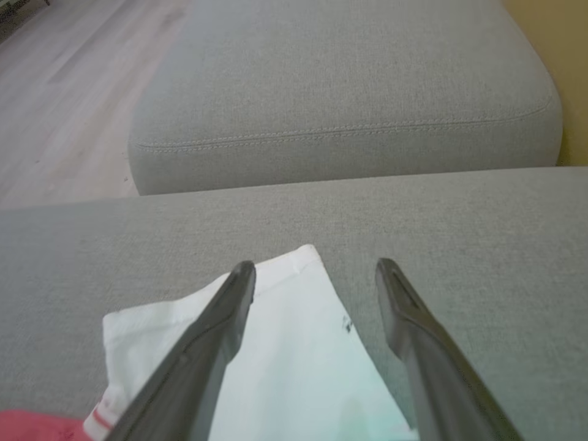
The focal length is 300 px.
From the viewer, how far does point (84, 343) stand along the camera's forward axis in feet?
0.60

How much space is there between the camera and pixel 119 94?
120.6cm

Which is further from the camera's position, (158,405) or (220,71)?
(220,71)

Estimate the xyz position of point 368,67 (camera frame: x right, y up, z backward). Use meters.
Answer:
(0.087, 0.178, -0.360)

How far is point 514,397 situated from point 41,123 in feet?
5.14

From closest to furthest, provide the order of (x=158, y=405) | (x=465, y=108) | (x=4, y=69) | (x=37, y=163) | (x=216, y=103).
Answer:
(x=158, y=405)
(x=465, y=108)
(x=216, y=103)
(x=37, y=163)
(x=4, y=69)

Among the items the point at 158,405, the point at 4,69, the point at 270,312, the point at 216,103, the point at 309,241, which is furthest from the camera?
the point at 4,69

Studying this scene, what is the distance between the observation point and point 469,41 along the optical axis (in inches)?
14.50

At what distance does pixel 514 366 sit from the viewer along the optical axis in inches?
5.40

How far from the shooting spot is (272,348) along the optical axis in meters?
0.16

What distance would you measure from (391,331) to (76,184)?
108.2 cm

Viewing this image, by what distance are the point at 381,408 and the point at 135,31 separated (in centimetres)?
195.6

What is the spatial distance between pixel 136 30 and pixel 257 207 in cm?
179.7

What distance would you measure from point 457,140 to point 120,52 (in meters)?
1.63

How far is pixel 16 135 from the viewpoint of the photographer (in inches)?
46.22

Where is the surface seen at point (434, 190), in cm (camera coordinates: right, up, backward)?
(11.0, 2.4, -23.2)

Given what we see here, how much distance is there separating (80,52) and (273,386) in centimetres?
195.2

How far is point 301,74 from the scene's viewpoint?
374mm

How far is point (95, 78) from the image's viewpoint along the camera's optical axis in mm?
1331

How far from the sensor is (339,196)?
243mm

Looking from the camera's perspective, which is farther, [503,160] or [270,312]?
[503,160]

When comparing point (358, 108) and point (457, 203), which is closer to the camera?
point (457, 203)

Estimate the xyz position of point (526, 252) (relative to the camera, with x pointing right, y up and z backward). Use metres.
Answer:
(0.145, -0.020, -0.177)
